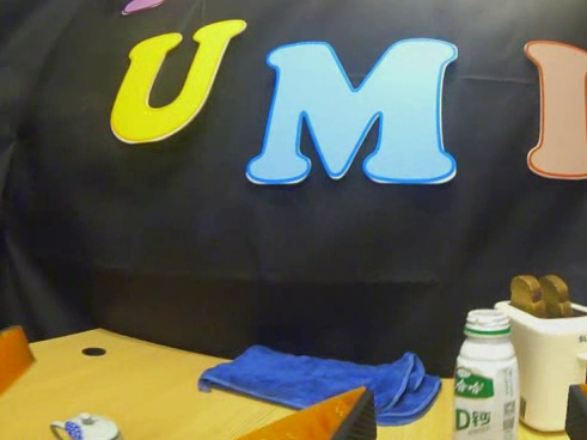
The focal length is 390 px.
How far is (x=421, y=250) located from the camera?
57.1cm

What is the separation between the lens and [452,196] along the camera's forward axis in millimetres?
559

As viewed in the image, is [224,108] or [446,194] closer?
[446,194]

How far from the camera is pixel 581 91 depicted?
0.516 m

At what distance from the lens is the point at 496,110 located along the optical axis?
550mm

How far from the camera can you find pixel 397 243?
581mm

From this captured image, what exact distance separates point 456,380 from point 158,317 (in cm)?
64.5

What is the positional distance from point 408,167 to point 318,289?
26.5 cm

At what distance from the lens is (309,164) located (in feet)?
2.047

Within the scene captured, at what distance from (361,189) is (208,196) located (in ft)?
0.914

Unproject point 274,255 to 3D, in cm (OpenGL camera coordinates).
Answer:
(-3.4, -6.5, -64.2)

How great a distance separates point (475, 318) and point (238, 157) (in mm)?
513

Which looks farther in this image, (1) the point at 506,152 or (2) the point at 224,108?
(2) the point at 224,108

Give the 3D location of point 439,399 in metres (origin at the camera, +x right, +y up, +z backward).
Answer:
(0.191, -0.308, -0.485)

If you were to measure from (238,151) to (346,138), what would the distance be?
0.638 ft

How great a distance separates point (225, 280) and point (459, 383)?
48.3 cm

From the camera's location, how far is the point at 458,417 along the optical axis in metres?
0.265

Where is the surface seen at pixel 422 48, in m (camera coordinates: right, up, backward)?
(0.200, 0.351, -0.598)

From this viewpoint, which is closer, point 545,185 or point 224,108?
point 545,185

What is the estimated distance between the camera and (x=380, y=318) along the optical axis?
59.1cm

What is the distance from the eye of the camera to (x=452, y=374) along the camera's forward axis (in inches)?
21.76
